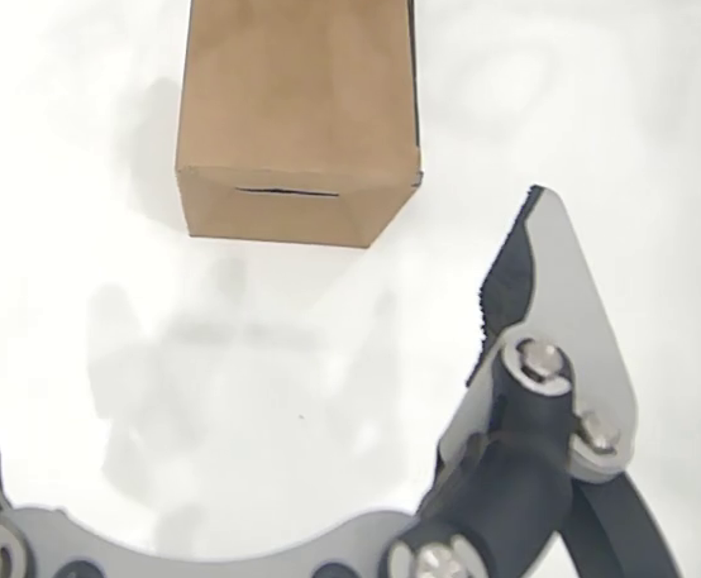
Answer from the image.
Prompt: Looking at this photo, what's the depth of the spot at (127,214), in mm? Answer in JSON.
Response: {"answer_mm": 258}

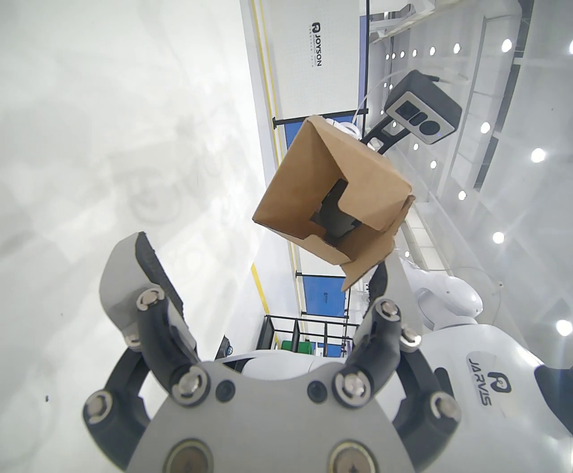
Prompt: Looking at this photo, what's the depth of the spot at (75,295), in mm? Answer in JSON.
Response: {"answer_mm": 165}

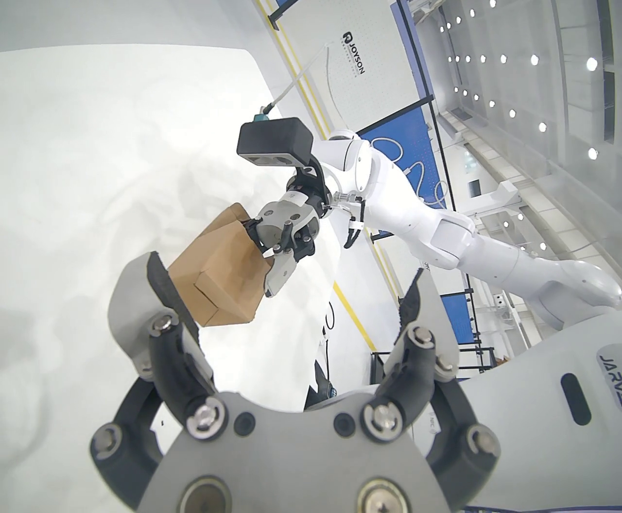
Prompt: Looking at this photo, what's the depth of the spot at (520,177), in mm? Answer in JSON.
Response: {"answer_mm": 4868}

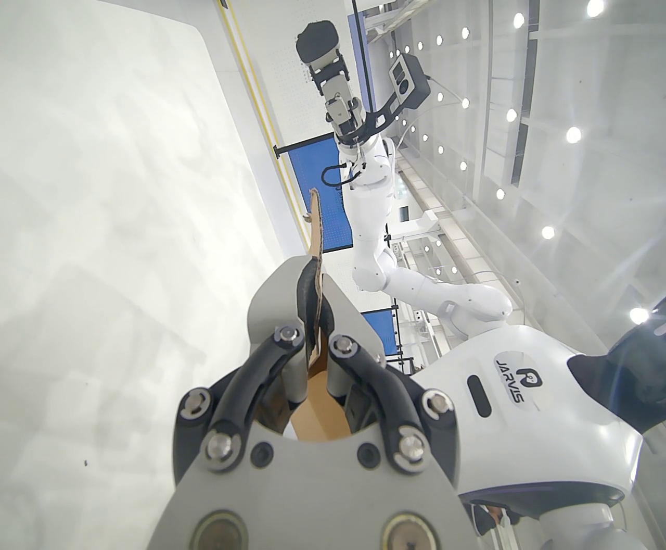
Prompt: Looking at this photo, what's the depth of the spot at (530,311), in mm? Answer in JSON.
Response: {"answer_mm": 4405}

